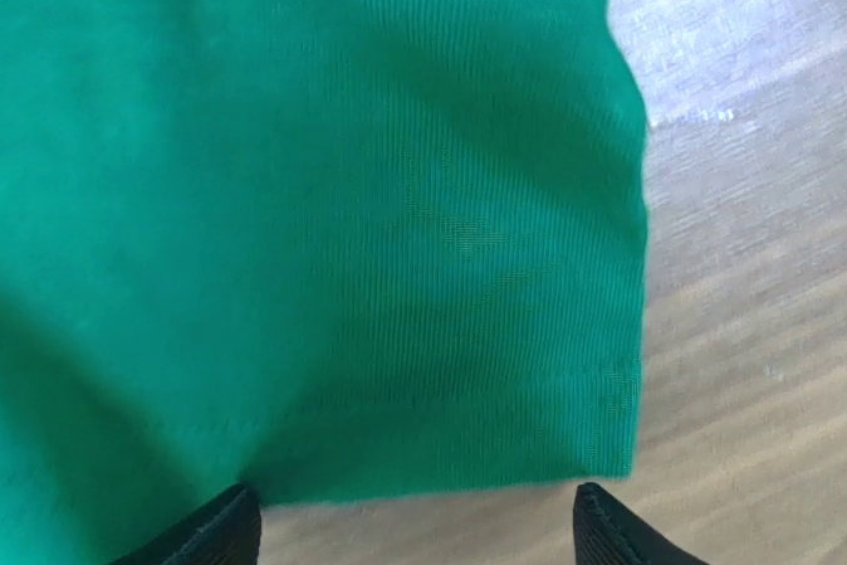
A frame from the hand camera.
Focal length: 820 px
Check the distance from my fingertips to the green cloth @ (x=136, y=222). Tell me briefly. From the fingertips, the distance to the green cloth @ (x=136, y=222) comes to 6.8 centimeters.
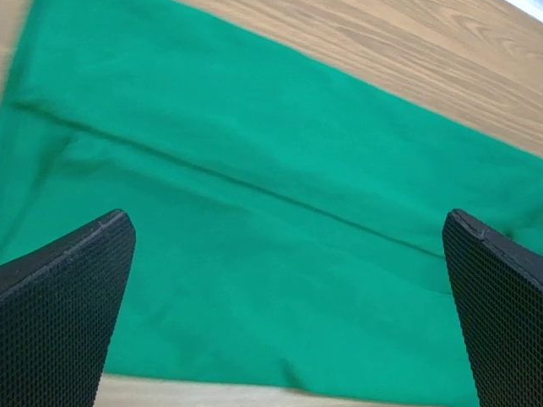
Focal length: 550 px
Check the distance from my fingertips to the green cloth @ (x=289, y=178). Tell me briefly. From the fingertips, the distance to the green cloth @ (x=289, y=178) comes to 23.7 centimeters.
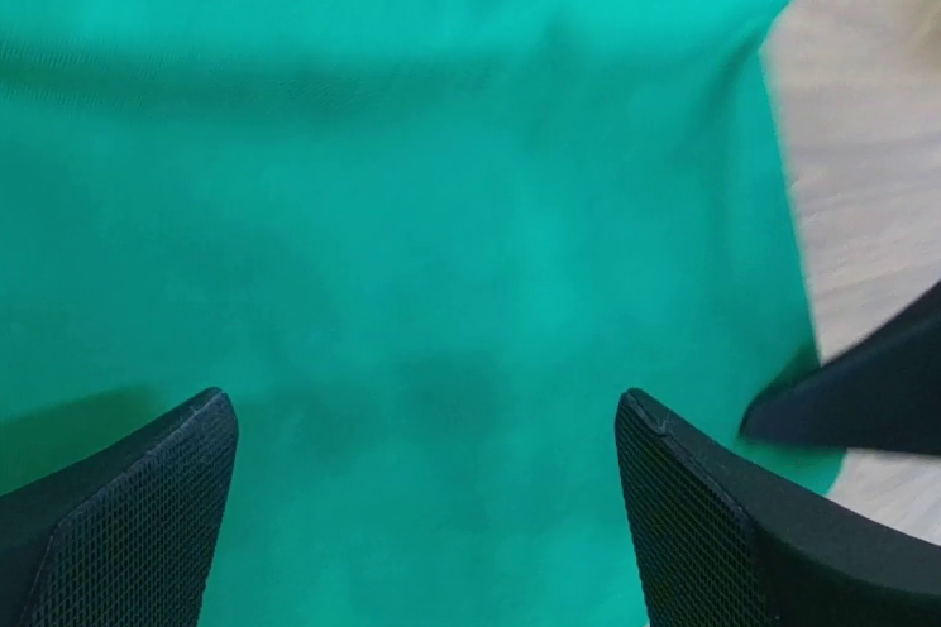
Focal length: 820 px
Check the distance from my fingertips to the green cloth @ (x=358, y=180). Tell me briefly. From the fingertips, the distance to the green cloth @ (x=358, y=180) comes to 6.8 centimeters.
